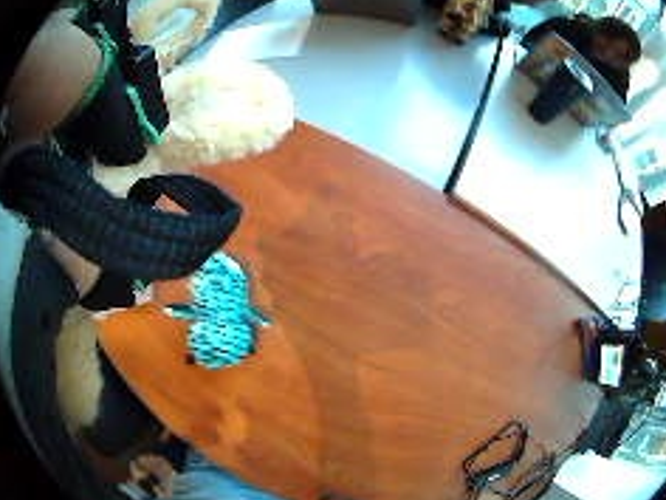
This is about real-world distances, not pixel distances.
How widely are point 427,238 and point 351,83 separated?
0.347m

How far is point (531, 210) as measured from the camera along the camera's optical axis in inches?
10.84

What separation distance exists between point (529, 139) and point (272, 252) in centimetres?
55.3

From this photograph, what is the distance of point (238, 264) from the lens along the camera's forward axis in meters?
0.312

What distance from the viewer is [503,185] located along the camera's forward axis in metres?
0.286

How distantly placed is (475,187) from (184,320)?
519mm

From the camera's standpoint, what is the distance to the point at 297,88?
1.204ft

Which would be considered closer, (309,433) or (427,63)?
(309,433)

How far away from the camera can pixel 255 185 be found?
328 millimetres

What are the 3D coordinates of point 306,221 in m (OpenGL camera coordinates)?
(-0.040, 0.042, -0.315)

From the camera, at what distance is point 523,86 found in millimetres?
324

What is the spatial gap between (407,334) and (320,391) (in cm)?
15.0

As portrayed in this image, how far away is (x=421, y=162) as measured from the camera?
0.327 m

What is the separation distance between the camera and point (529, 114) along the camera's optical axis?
30.8 centimetres

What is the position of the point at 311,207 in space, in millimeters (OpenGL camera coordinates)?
(-33, 63, -318)

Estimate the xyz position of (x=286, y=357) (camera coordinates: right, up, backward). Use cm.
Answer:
(-6.9, -15.2, -28.5)

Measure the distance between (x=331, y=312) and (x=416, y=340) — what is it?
0.128 m

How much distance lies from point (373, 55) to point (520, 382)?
749mm

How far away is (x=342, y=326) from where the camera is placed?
0.943 ft
